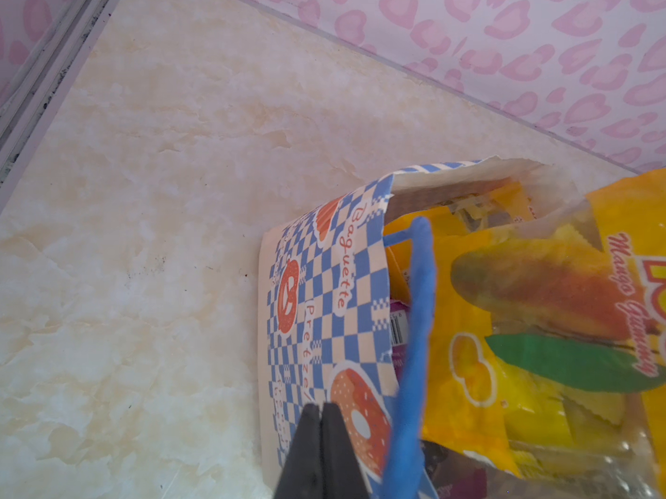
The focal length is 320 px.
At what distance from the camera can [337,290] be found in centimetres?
19.0

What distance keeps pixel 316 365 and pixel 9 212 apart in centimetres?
37.3

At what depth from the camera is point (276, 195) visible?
0.433 meters

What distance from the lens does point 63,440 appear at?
292 millimetres

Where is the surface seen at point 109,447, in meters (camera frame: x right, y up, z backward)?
(-0.218, -0.180, -0.302)

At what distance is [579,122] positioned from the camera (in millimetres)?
679

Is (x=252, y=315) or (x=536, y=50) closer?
(x=252, y=315)

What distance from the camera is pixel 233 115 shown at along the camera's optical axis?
44.5 cm

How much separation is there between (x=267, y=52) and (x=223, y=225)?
0.286 metres

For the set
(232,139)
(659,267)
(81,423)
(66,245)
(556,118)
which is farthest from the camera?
(556,118)

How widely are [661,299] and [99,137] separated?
511mm

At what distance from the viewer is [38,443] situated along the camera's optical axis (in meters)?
0.285

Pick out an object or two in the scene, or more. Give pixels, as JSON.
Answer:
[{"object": "yellow-orange snack packet", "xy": [563, 300]}]

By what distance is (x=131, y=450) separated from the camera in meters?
0.307

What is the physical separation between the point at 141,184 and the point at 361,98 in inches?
14.36

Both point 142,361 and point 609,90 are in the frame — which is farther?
point 609,90

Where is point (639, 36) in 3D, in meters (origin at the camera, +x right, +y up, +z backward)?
(0.492, 0.321, -0.521)

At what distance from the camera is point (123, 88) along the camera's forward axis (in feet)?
1.316
